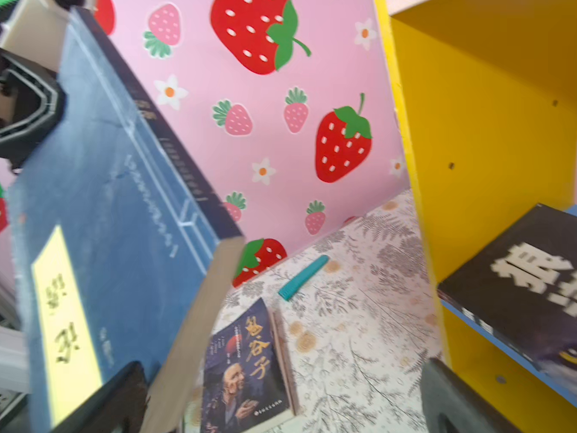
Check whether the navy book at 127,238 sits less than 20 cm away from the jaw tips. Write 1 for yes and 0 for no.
1
